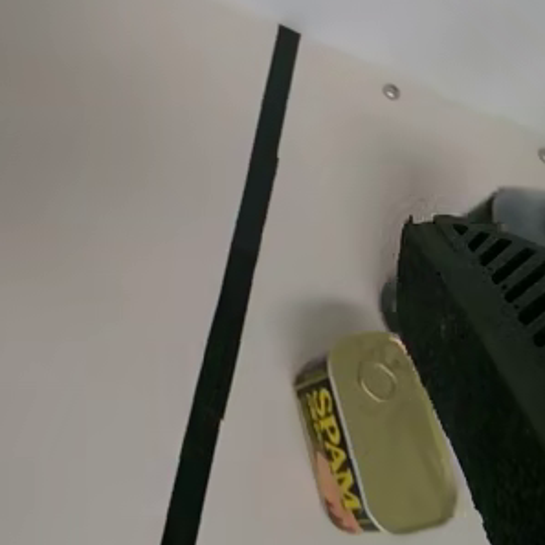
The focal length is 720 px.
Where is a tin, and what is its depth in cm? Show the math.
Pixel: (408, 422)
Edges: (351, 334), (398, 532)
Span in the image = √((398 − 351)² + (532 − 334)²) = 204 px
Real span ≈ 10.0 cm
Distance from the camera = focal length × real span ÷ span in the image = 720 × 10.0 ÷ 204 = 35.3 cm
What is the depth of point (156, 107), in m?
0.475
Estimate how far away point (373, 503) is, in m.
0.353
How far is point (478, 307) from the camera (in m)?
0.090
